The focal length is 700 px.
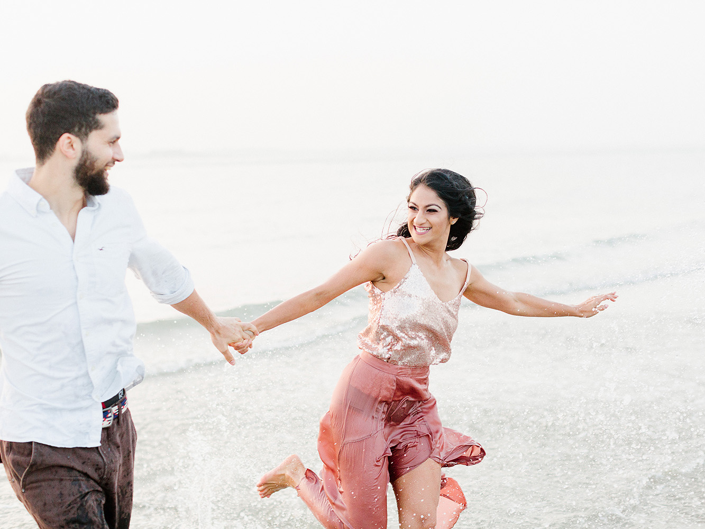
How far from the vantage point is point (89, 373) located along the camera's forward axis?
2.87 m

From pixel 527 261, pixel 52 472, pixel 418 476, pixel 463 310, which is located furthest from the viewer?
pixel 527 261

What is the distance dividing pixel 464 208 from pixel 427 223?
27 cm

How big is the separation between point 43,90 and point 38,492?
161cm

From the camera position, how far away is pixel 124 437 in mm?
3210

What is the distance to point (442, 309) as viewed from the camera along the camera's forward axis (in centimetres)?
420

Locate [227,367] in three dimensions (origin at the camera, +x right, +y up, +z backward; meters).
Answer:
(-1.48, -1.22, -8.37)

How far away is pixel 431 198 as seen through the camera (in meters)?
4.24

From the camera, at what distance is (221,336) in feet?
13.2

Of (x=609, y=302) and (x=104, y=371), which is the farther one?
(x=609, y=302)

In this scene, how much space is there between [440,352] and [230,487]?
2.23m

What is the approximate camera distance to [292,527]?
189 inches

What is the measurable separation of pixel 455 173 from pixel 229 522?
285 centimetres

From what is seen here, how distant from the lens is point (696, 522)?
4591 millimetres

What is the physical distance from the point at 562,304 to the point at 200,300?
2.65 m

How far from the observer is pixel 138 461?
5890 mm

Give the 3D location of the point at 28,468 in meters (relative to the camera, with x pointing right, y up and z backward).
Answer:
(-1.27, -0.80, -2.79)

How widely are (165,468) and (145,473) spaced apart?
0.54 ft

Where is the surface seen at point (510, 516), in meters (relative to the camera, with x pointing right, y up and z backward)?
(1.09, -1.73, -4.82)

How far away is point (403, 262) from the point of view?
14.0ft

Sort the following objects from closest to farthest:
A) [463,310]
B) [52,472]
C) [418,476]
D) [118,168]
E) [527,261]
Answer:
[52,472] < [418,476] < [463,310] < [527,261] < [118,168]

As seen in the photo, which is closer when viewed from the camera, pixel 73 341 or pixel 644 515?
pixel 73 341

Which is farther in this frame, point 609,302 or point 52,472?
point 609,302
